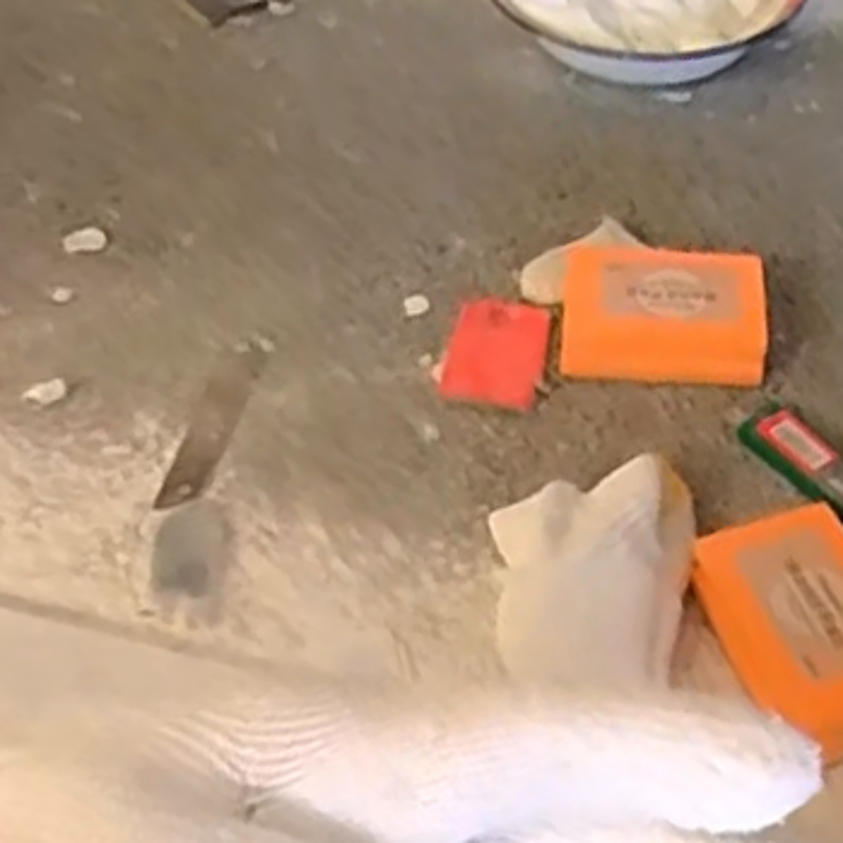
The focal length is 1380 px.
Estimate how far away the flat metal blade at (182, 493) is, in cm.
60.7
